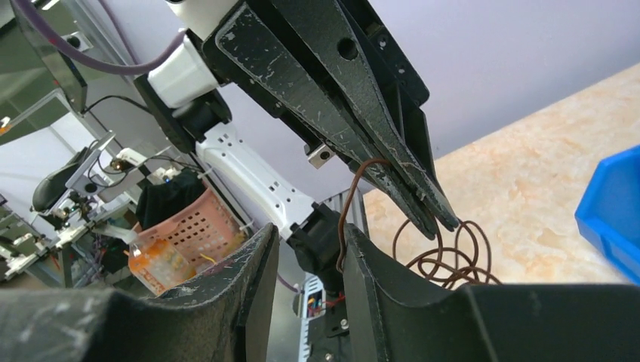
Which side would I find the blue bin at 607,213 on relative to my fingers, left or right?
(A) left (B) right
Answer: B
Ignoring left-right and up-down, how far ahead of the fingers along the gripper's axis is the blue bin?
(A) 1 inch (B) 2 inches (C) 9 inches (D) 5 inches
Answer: D
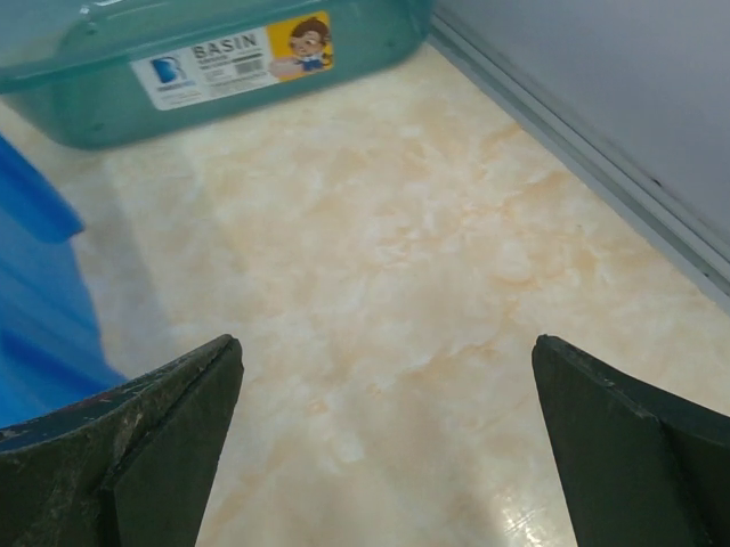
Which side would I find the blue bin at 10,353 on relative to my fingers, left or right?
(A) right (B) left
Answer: B
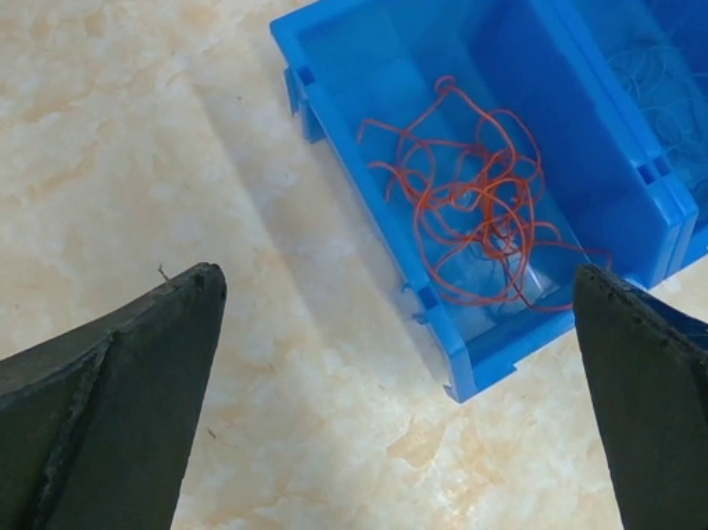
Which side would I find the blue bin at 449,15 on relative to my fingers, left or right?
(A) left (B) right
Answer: B
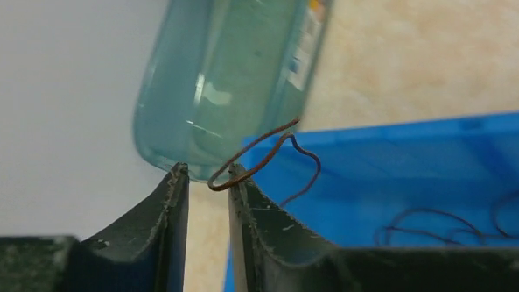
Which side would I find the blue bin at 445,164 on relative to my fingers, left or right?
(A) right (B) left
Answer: A
